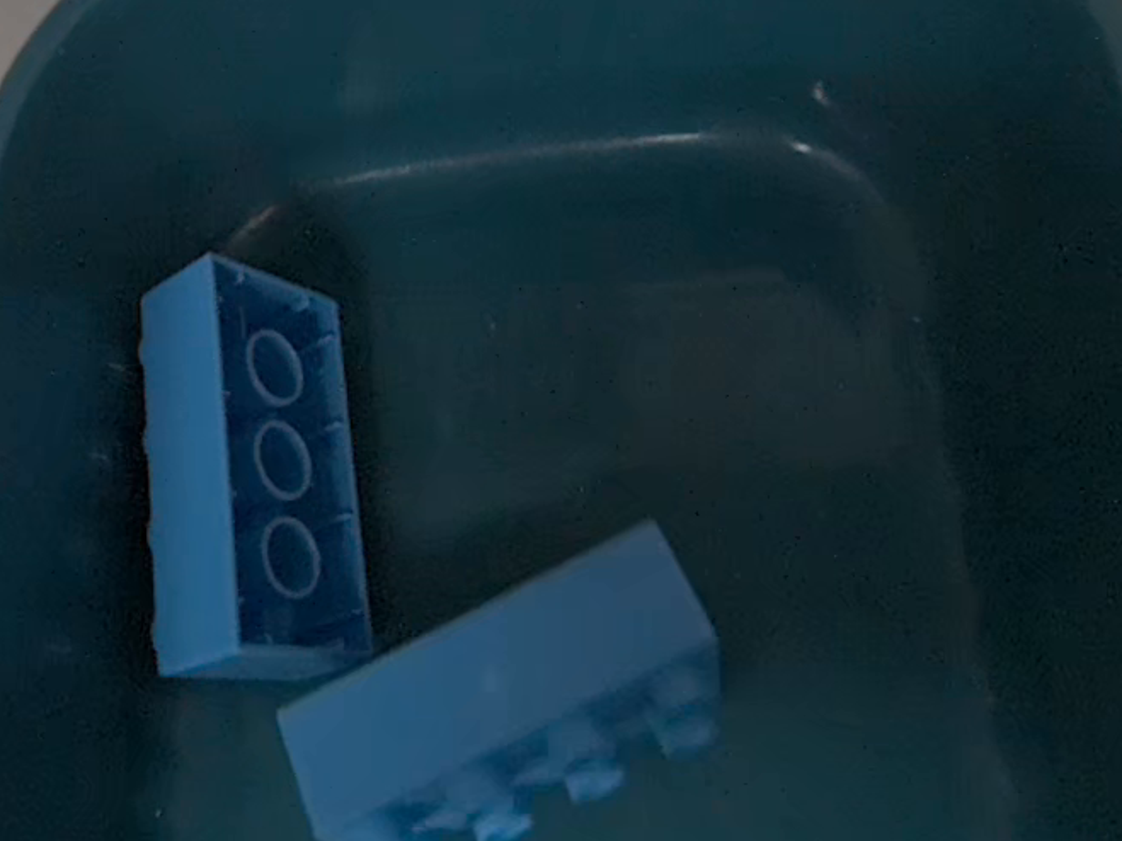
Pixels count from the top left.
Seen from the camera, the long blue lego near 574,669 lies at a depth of 16.7 centimetres.
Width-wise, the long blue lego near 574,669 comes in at 2.7 centimetres.
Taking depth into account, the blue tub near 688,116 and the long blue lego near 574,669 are 10.1 centimetres apart.
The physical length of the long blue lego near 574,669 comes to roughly 6.4 centimetres.
